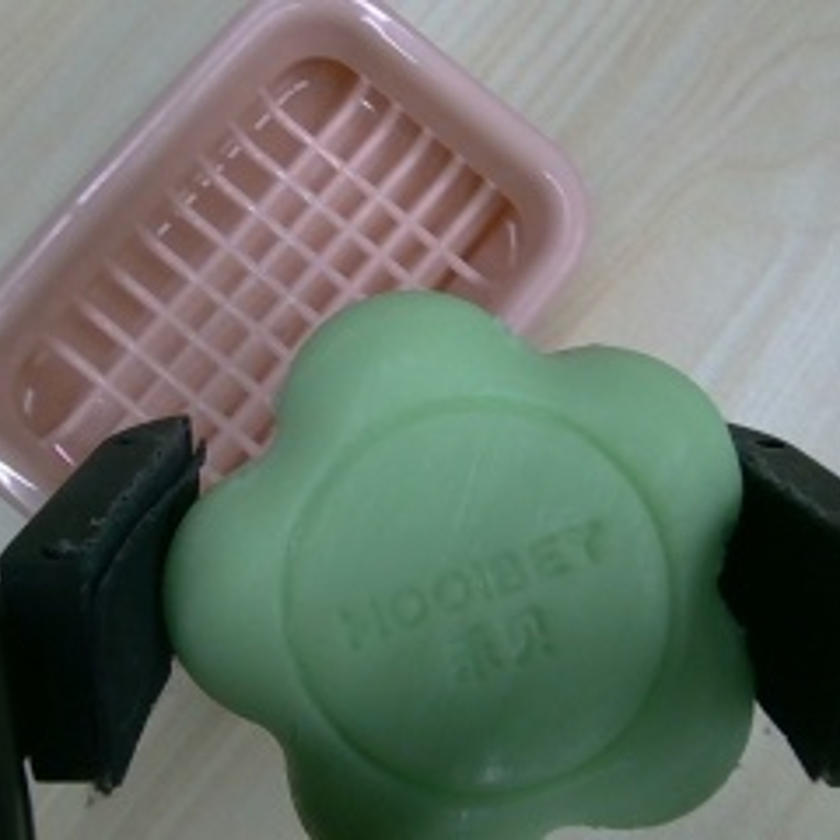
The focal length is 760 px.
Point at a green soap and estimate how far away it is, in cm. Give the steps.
Pixel: (446, 607)
Endpoints: (169, 567), (719, 567)
Span in the image = 719 − 169 = 550 px
Physical span ≈ 5.8 cm
Distance = focal length × physical span ÷ span in the image = 760 × 5.8 ÷ 550 = 8.0 cm
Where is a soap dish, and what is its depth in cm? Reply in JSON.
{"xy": [327, 180], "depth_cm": 17.2}
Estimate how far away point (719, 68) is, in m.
0.188
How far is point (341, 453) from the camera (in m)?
0.076
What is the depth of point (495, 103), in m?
0.156
